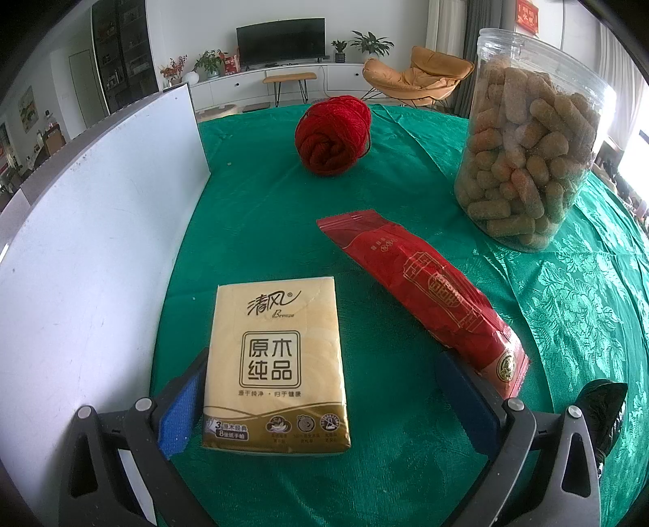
Assess if point (275, 461) is at a larger distance from the camera than point (348, 271). Answer: no
Point (319, 76) further away than point (455, 470)? Answer: yes
Let me know whether point (534, 352) is farther from the camera than 0.27 meters. Answer: no
What is the depth value of point (214, 365)? Answer: It's 0.091 meters away.
